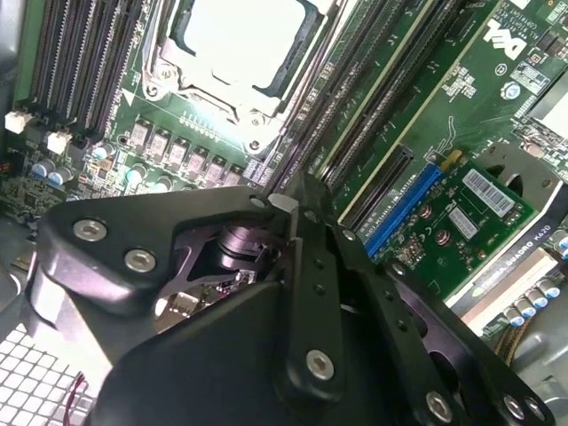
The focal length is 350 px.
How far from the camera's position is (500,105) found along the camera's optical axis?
0.545 ft

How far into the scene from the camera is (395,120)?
16.0cm

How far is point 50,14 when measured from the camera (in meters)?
0.155

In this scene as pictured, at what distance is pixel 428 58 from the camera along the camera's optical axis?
0.152 metres

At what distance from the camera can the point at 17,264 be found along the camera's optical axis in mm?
190

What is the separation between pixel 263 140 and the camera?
17.9 cm

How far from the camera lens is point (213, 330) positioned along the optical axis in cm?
6.9

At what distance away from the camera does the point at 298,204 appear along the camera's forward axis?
0.466 feet

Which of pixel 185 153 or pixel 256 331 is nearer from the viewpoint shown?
pixel 256 331

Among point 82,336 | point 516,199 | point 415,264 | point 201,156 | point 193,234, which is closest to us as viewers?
point 82,336

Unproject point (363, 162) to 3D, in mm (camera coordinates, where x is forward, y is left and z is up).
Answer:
(178, -41, 24)

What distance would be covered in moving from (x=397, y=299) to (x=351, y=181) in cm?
9.6

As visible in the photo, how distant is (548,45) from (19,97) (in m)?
0.248

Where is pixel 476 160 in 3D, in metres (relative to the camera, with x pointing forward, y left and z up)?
(0.159, -0.088, 0.023)

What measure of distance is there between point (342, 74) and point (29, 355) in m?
0.295

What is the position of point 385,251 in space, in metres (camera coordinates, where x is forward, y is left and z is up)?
(0.188, -0.055, -0.022)

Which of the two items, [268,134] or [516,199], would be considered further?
[268,134]

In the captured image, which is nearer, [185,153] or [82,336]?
[82,336]

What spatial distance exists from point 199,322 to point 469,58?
0.531 feet

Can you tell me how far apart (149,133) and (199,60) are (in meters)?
0.048

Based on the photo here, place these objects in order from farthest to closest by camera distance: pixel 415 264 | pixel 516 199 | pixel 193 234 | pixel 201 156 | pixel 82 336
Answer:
pixel 201 156 → pixel 415 264 → pixel 516 199 → pixel 193 234 → pixel 82 336

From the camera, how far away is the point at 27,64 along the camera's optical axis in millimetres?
166

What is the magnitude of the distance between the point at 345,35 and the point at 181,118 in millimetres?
87
